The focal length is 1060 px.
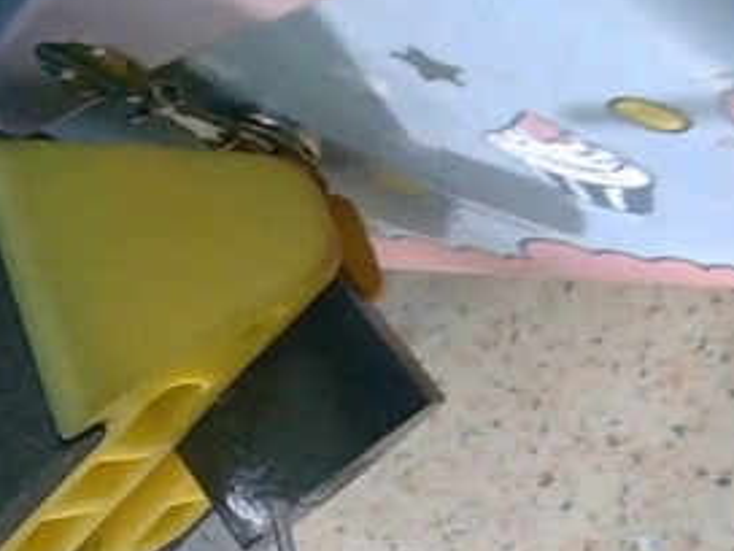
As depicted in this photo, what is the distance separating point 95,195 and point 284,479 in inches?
1.54

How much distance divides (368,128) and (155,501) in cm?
6.0

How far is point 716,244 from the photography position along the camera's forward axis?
0.104 m

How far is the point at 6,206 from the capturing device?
113mm

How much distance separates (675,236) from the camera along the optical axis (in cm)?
10.7

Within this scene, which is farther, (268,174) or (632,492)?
(632,492)

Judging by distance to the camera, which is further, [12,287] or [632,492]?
[632,492]

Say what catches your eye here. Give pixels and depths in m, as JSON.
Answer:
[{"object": "padlock", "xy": [317, 422], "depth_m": 0.123}]

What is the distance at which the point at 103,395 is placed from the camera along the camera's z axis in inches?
4.28

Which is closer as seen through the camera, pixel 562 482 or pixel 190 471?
pixel 190 471

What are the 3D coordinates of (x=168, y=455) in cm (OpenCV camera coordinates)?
(-2.6, 2.4, 13.8)

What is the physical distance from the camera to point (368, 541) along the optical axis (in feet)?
0.867

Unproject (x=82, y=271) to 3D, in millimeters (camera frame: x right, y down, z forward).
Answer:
(-30, 0, 113)

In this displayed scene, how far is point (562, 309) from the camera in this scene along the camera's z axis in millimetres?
206

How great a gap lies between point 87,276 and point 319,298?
27mm

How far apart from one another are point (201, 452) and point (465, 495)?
0.110 metres

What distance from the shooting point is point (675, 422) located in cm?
17.4

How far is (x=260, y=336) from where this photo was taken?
0.401ft
